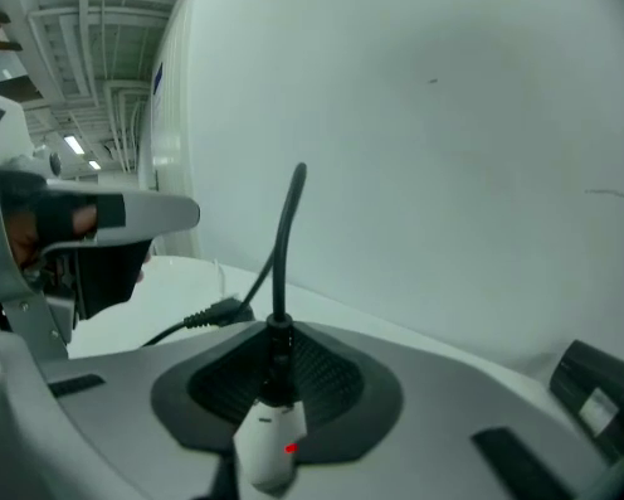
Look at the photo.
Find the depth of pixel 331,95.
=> 172 mm from the camera.
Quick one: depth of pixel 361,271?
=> Its depth is about 213 mm.
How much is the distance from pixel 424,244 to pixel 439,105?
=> Approximately 119 mm.
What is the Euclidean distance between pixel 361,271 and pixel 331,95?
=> Around 198 mm, point to point.
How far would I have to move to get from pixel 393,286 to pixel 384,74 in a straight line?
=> Estimated: 207 mm.
